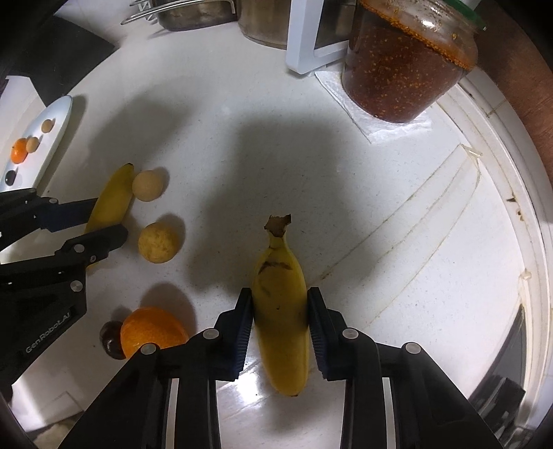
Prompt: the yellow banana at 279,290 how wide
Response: Close to 2.7 cm.

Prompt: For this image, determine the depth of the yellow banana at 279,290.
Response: Its depth is about 10.2 cm.

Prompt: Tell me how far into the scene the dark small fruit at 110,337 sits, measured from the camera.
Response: 9.8 cm, roughly.

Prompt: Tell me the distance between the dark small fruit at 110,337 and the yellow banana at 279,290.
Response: They're about 12.2 cm apart.

